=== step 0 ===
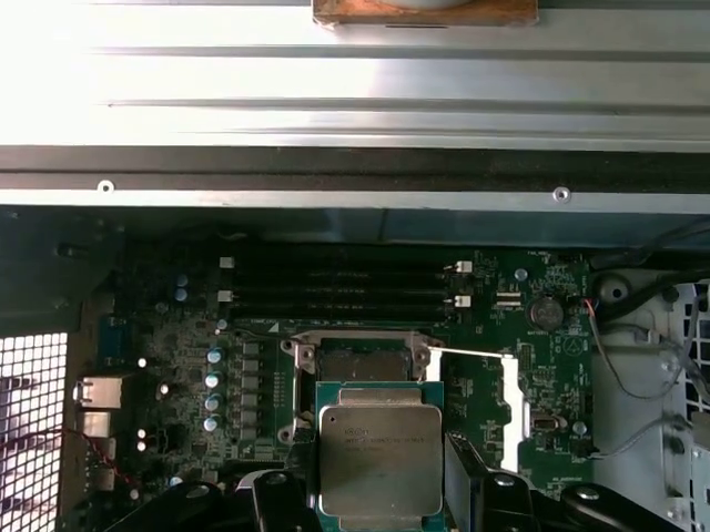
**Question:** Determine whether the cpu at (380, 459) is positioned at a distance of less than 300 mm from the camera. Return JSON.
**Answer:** {"value": true}

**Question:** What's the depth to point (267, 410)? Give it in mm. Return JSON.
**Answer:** {"value_mm": 272}

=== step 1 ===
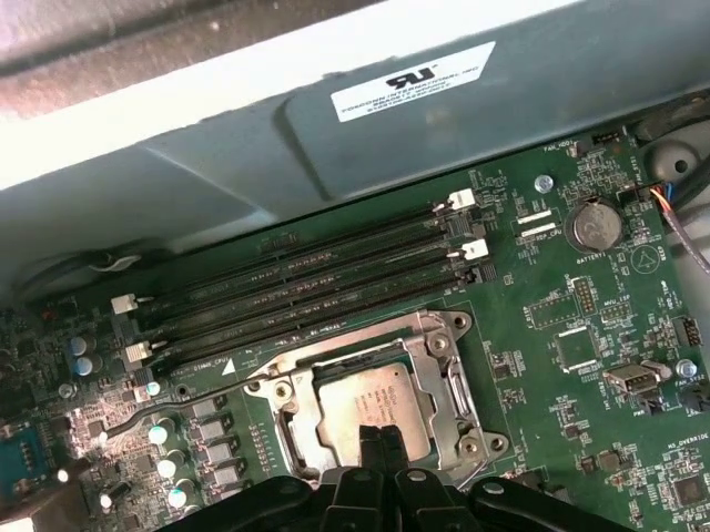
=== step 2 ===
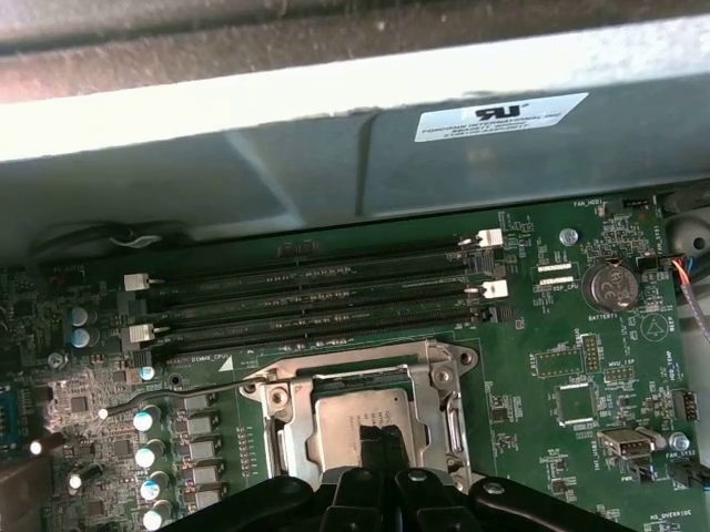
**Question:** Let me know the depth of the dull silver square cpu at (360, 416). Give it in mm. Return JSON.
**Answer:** {"value_mm": 180}

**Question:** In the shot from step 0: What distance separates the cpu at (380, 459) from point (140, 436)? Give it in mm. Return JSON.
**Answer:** {"value_mm": 188}

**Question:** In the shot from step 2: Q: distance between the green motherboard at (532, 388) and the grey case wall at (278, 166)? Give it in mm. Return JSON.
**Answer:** {"value_mm": 150}

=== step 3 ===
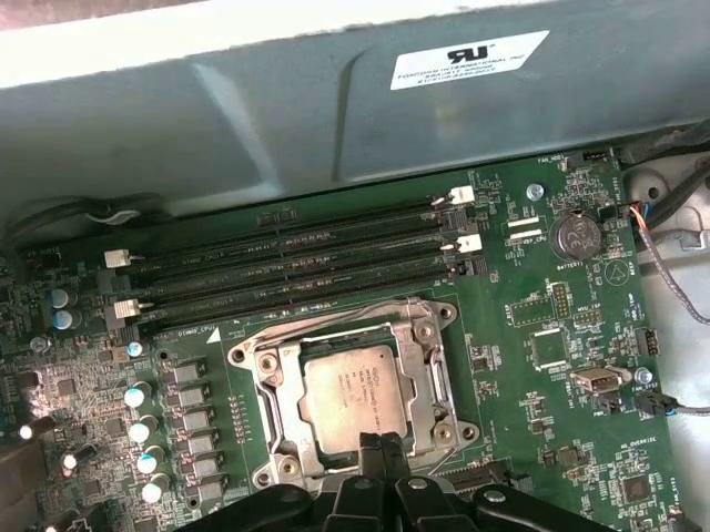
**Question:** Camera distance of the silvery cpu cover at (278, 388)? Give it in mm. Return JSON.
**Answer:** {"value_mm": 187}

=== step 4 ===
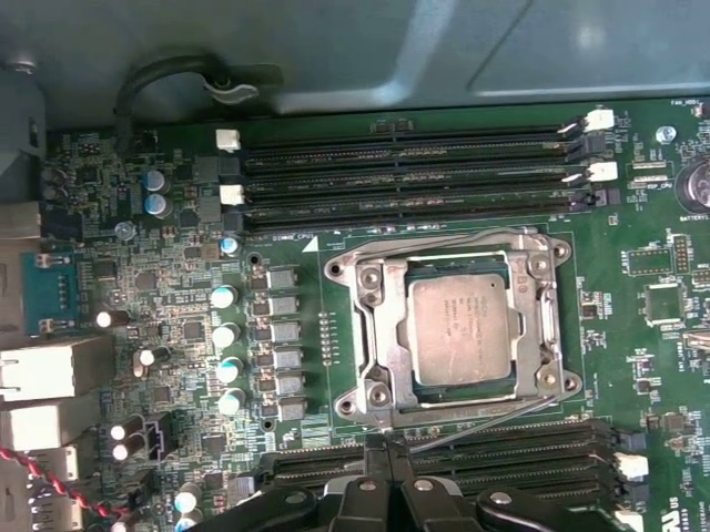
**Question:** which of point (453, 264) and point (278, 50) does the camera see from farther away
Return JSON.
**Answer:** {"value": "point (453, 264)"}

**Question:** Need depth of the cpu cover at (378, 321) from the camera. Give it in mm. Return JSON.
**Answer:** {"value_mm": 172}

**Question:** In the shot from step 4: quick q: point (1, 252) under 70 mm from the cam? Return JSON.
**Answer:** {"value": false}

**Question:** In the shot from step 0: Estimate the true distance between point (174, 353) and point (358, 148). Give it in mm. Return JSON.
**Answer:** {"value_mm": 206}

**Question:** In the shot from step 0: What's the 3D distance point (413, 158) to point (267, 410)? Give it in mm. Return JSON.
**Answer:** {"value_mm": 199}

